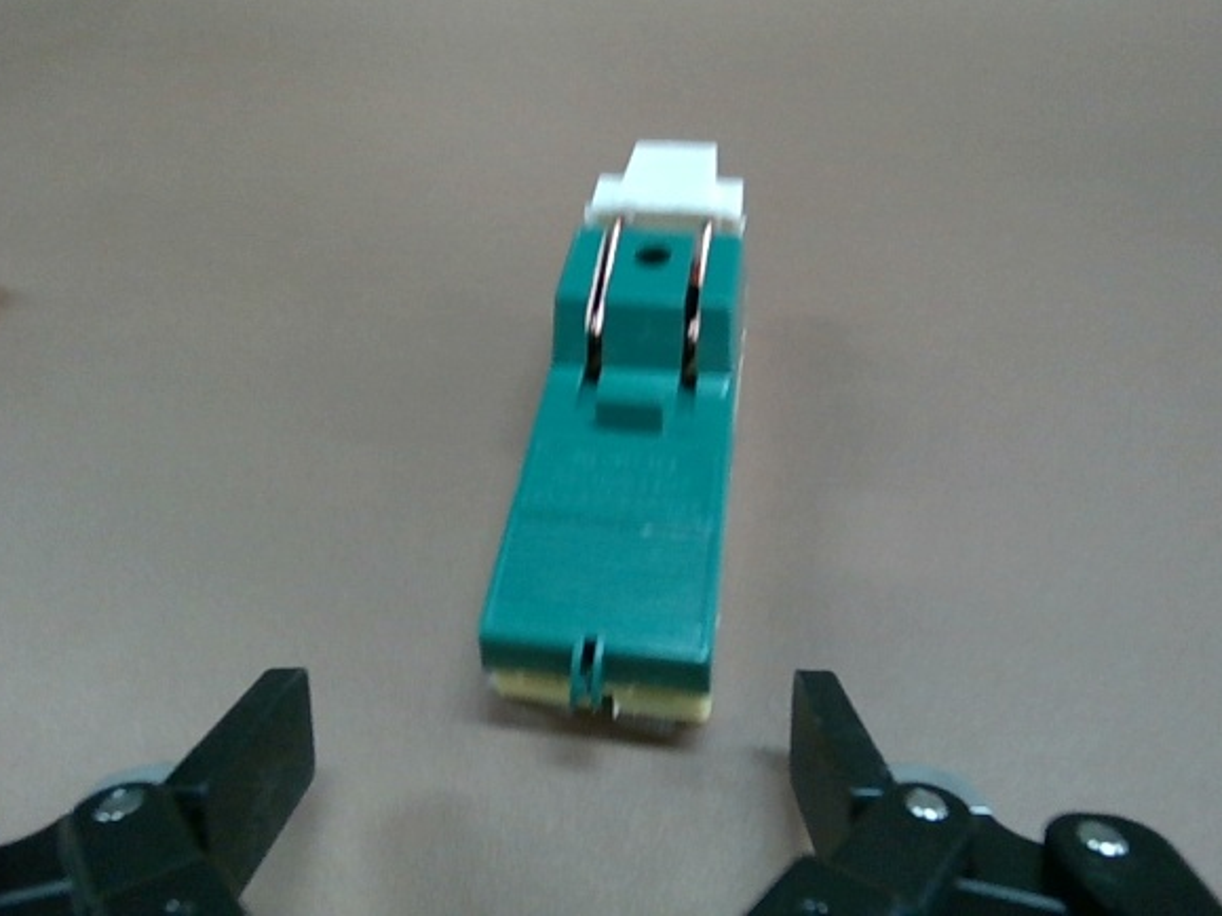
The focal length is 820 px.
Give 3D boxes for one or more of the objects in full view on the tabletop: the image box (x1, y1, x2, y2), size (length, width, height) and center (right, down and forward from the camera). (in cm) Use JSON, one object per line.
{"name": "teal plastic device", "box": [479, 144, 745, 722], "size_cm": [13.6, 4.2, 4.9], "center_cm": [0.7, -1.2, 18.9]}

